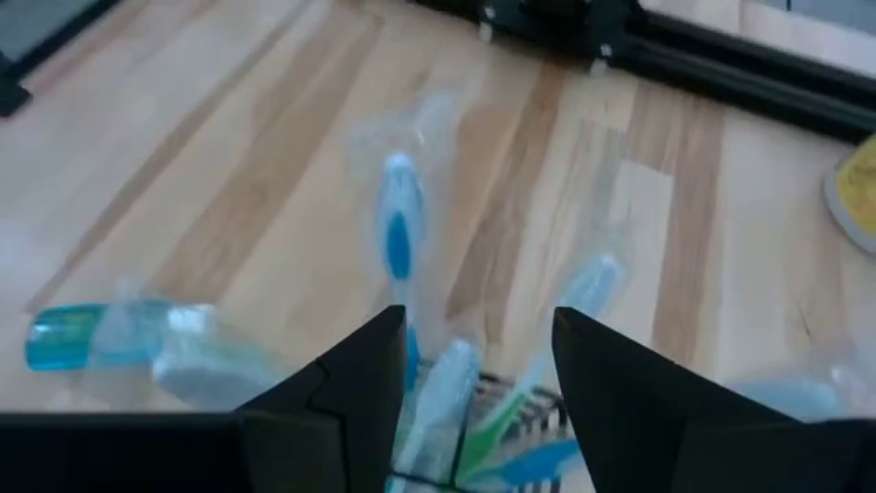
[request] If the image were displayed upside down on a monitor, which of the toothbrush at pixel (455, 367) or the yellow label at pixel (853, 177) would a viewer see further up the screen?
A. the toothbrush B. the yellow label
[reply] A
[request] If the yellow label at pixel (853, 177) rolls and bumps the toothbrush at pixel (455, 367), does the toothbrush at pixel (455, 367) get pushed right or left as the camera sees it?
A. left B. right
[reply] A
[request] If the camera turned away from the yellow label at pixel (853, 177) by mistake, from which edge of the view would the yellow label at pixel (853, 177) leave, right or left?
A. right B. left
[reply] A
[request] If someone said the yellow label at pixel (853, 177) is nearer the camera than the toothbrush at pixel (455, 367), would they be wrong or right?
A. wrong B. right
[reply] A
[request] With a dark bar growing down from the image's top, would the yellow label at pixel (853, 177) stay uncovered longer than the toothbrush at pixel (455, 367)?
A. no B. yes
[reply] A
